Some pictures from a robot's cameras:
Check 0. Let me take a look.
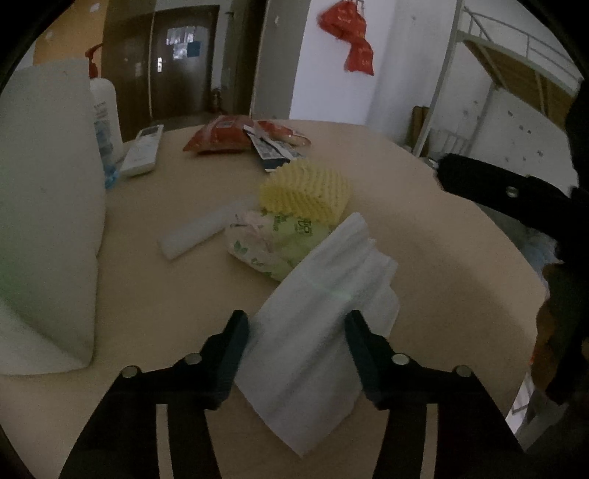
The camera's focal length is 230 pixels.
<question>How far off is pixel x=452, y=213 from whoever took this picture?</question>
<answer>27.1 cm</answer>
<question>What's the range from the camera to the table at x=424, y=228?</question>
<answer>22.5 cm</answer>
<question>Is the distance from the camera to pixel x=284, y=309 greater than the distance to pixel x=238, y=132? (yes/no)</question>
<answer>no</answer>
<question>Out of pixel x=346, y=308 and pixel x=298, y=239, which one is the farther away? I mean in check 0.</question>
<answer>pixel x=298, y=239</answer>
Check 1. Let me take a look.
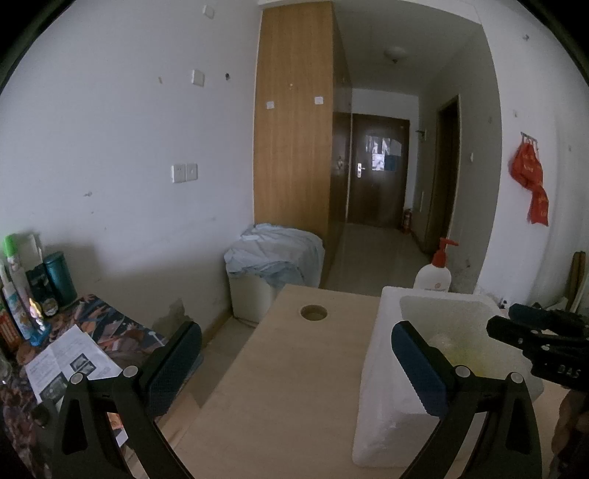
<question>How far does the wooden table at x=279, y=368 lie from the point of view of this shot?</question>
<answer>33.6 cm</answer>
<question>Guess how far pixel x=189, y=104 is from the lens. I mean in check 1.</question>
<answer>83.6 cm</answer>
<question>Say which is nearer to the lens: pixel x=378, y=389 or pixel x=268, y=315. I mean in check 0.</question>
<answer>pixel x=378, y=389</answer>
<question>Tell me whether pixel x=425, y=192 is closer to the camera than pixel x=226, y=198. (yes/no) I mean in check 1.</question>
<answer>no</answer>
